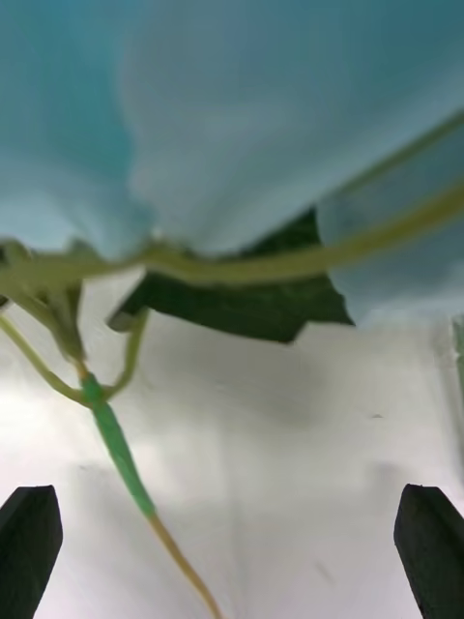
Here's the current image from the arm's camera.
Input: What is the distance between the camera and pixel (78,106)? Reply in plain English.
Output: Maybe 9.2 cm.
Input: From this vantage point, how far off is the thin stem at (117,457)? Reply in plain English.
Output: Approximately 12.6 cm.
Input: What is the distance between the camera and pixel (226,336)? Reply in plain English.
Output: About 11.4 cm from the camera.
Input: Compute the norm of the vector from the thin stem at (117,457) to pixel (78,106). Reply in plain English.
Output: Roughly 10.5 cm in a straight line.
